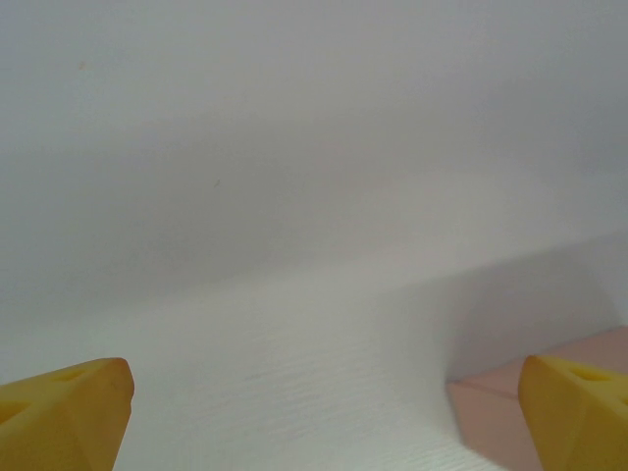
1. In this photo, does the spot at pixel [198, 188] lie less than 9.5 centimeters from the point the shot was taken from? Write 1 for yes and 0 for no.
0
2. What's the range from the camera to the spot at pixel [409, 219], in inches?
10.2 inches.
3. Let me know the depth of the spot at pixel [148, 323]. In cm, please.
20.9 centimeters.
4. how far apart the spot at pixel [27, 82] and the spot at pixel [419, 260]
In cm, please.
26.4 centimeters.
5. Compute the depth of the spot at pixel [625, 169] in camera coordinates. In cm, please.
31.7 centimeters.
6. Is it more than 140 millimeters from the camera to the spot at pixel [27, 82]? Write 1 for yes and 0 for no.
1
